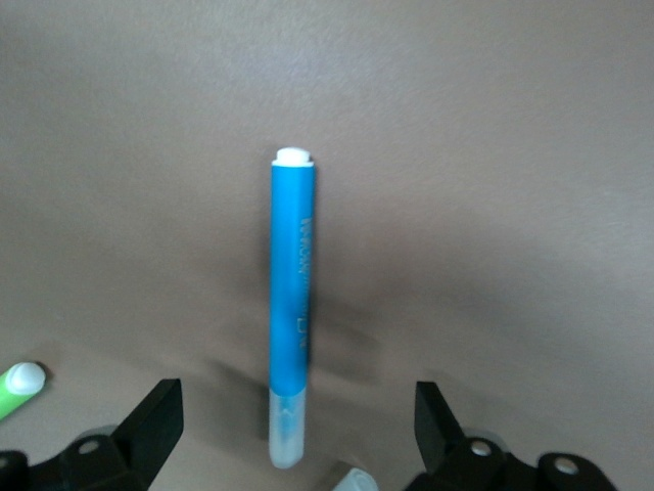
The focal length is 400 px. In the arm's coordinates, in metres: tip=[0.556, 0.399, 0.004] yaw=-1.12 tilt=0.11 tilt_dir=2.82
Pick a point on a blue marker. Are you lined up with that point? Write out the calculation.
Blue marker: at (291, 214)
Where the gripper would land: (303, 391)
Gap right in the picture ≈ -0.002 m
Gap up in the picture ≈ 0.074 m
Picture right, in the arm's axes = (cos(yaw), sin(yaw)) = (cos(-1.12), sin(-1.12)) = (0.436, -0.900)
Picture up, in the arm's axes = (-sin(yaw), cos(yaw)) = (0.900, 0.436)
Move = gap right × picture right + gap up × picture up = -0.002 × (0.436, -0.900) + 0.074 × (0.900, 0.436) = (0.066, 0.034) m
Goal = tip + move = (0.556, 0.399) + (0.066, 0.034) = (0.622, 0.433) m
Distance to move = √(0.066² + 0.034²) = 0.074 m
Lined up (within 0.02 m)? 0.074 ≥ 0.02, so no
